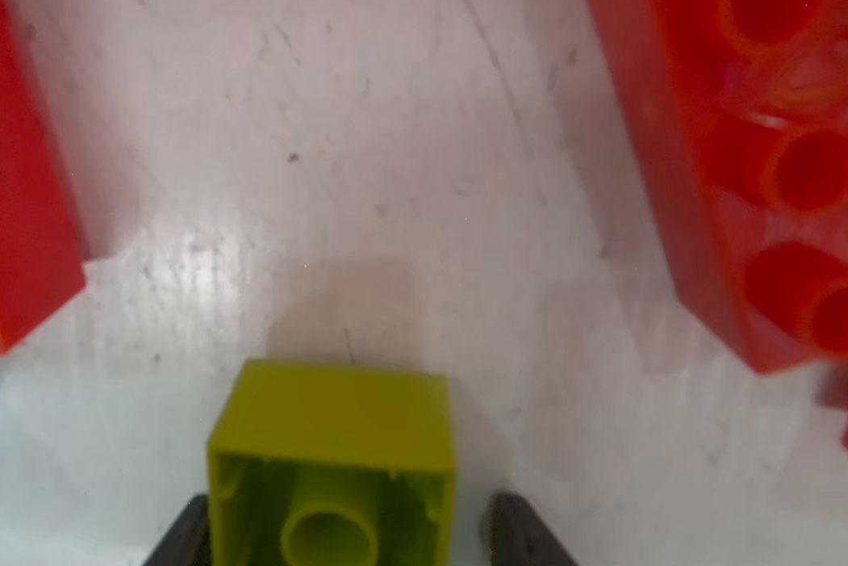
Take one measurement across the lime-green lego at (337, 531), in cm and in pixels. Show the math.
Actual size ≈ 3.1 cm
Edges: (211, 531), (449, 531)
Size in pixels = 449 - 211 = 238 px
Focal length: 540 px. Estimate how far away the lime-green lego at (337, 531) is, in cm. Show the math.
Distance = focal length · actual size / size in pixels = 540 · 3.1 / 238 = 7.0 cm
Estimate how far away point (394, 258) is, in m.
0.084
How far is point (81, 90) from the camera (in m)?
0.081
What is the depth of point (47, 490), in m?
0.104
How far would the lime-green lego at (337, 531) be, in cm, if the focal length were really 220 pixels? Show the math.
Distance = focal length · actual size / size in pixels = 220 · 3.1 / 238 = 2.9 cm
